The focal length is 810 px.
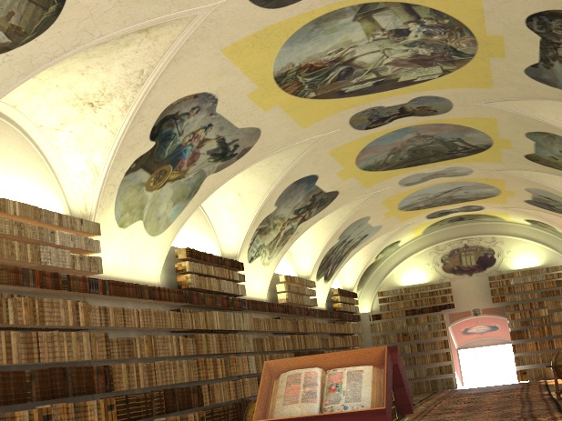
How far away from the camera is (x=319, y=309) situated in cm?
2918

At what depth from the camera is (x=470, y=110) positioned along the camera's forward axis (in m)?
19.4

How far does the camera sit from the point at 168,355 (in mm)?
16093

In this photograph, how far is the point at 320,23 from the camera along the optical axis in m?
13.7

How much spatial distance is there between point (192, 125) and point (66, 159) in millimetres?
2527

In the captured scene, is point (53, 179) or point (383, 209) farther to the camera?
point (383, 209)

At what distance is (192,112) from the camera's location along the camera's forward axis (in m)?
15.0

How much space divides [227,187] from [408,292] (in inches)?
728

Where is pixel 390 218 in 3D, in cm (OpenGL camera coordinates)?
(429, -33, -3187)

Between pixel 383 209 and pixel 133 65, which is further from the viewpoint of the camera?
pixel 383 209

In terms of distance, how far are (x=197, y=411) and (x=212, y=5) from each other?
365 inches

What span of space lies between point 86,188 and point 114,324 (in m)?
2.50

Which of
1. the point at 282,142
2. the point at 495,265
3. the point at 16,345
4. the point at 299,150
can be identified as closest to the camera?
the point at 16,345

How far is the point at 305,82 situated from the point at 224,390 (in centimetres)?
751

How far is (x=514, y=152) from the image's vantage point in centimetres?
2312

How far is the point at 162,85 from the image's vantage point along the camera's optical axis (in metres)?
13.6

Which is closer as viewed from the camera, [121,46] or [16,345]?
[16,345]

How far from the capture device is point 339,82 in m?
16.6

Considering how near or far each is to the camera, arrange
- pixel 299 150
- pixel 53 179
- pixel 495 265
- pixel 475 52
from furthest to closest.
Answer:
pixel 495 265 > pixel 299 150 > pixel 475 52 > pixel 53 179

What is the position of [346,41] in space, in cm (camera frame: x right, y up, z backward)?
(117, 303, -1465)

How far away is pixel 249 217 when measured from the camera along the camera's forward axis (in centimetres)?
2164

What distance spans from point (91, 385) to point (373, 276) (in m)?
26.7

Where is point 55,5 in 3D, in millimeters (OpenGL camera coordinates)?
(-2897, 2635, -10404)
